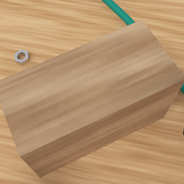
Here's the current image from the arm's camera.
Operator: For my depth test, please say which of the block @ (88,97) and the point at (171,115) is the farther object.
Robot: The point at (171,115)
Operator: Hey, which is nearer the camera, the nut @ (19,55) or the point at (167,183)?
Robot: The point at (167,183)
Operator: Find the distance between the point at (156,138) and the camera.
Robot: About 0.191 metres
Operator: If I'm looking through this camera, how far away is the point at (4,52)?
Robot: About 0.219 metres
Operator: Could you figure out which of the point at (49,7) and the point at (181,141) is farther away?
Robot: The point at (49,7)
Operator: How far off is the point at (20,16) from whoever took this picture?
Robot: About 0.233 metres
